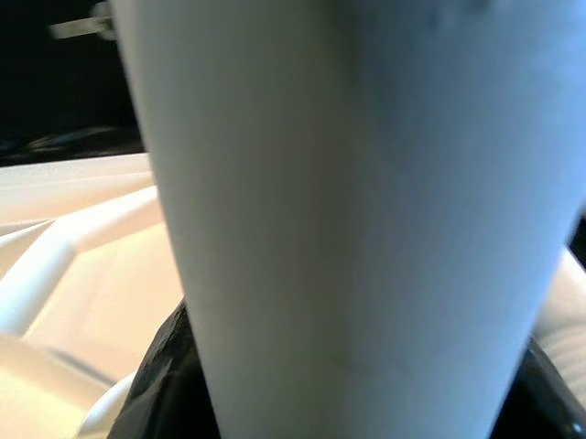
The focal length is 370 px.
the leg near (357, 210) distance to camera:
1.9 inches
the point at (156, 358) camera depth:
2.5 inches
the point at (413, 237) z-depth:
1.9 inches
